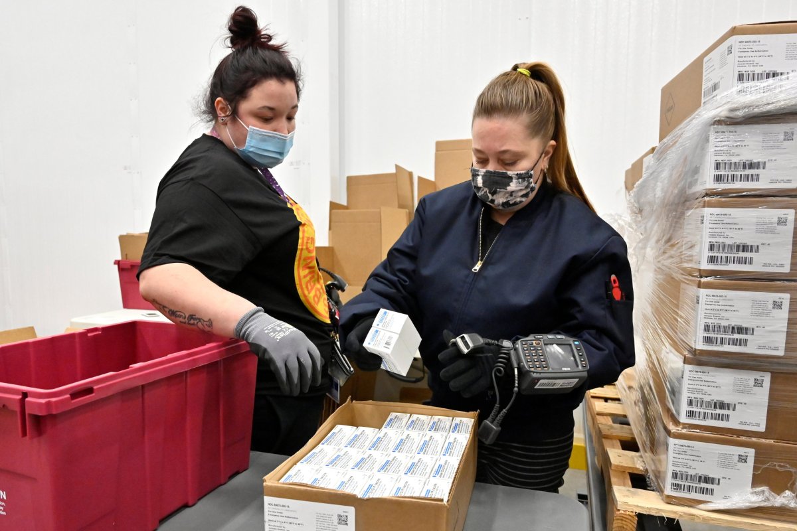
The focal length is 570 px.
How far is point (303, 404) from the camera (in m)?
1.163
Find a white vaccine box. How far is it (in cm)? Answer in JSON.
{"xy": [393, 340], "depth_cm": 96.3}
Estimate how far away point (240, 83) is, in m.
1.144
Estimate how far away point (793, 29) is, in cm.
94.6
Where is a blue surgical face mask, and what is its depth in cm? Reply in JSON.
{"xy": [264, 147], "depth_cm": 118.4}
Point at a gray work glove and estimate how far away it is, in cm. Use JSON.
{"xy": [281, 350], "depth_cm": 91.5}
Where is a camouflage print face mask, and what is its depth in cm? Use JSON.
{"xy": [503, 186], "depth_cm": 110.6}
